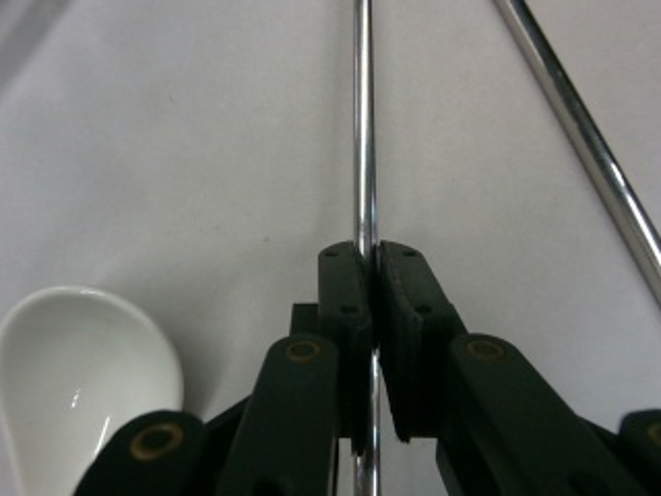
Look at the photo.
Operator: Report the depth value at point (x=649, y=205).
Robot: 12.5 centimeters.
Operator: What's the distance from my viewpoint to the shiny silver chopstick at (x=364, y=125)?
Robot: 12.0 centimeters.
Operator: Camera-to-glossy white spoon at (x=83, y=377) range?
Robot: 11.6 centimeters.
Operator: Find the distance between point (x=405, y=476) and the camera.
Robot: 11.4 centimeters.
Operator: How far off is point (x=428, y=81) from whoever took this picture?
Robot: 12.1 centimeters.
Operator: From the camera, how far is point (x=25, y=385)?
Robot: 11.6 centimeters.
Operator: Please determine how far apart the shiny silver chopstick at (x=364, y=125) and the glossy white spoon at (x=83, y=377) are.
Robot: 9.9 centimeters.
